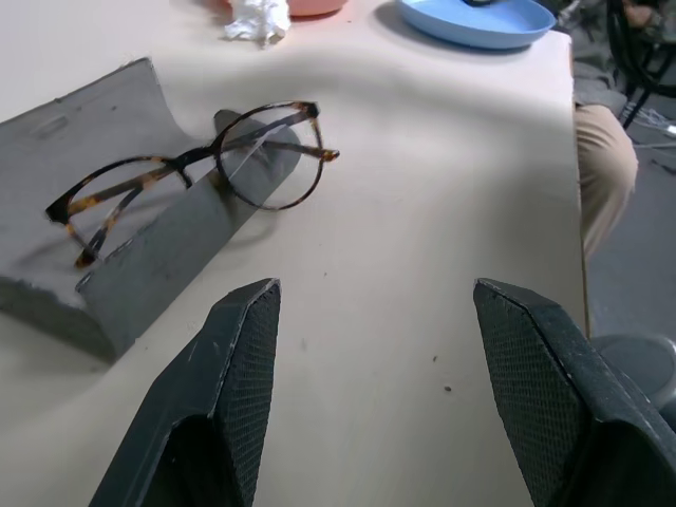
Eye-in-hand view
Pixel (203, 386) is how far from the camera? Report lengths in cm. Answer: ~6.2 cm
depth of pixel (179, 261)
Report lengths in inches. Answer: ~7.0 in
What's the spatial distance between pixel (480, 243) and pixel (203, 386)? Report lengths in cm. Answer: ~19.6 cm
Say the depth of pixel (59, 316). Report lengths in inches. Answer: ~6.0 in
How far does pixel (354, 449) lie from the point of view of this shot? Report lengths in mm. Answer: ~144 mm
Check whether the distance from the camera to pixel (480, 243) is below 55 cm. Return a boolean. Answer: True
